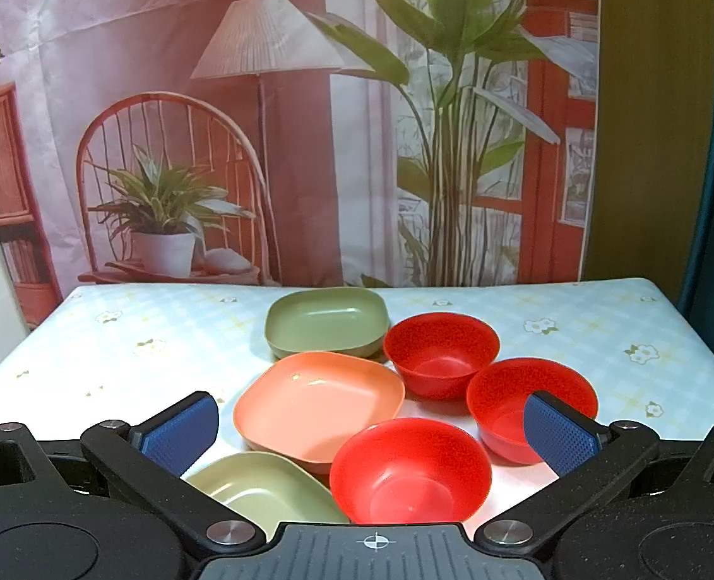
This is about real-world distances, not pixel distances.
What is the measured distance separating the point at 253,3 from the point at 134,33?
8.71 inches

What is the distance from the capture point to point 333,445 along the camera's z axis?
16.28 inches

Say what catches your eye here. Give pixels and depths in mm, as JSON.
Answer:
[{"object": "orange plate", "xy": [318, 403], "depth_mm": 465}, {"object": "table", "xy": [646, 346], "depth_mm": 502}, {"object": "beige plate", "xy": [261, 488], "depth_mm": 364}, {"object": "printed curtain", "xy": [204, 64], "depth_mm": 648}, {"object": "green plate", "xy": [327, 322], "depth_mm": 606}]

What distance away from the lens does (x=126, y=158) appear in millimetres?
745

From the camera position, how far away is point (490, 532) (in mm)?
56

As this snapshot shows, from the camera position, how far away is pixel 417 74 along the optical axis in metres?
0.614

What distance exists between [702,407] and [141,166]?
2.933 feet

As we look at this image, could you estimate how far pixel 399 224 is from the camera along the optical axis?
728 mm

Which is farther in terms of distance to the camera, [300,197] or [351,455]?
[300,197]

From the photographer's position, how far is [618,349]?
0.504 metres

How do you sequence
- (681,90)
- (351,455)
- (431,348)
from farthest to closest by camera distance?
(681,90), (431,348), (351,455)

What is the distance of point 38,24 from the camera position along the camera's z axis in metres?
0.640

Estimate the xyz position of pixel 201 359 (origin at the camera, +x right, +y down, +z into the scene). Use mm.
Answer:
(-190, 85, 552)

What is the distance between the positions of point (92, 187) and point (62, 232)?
14.8 centimetres

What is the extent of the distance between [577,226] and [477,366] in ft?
1.102

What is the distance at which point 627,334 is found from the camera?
528mm

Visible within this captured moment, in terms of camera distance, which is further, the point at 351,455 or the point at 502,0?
the point at 502,0

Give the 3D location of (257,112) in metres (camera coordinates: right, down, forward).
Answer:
(-0.152, -0.270, 0.675)
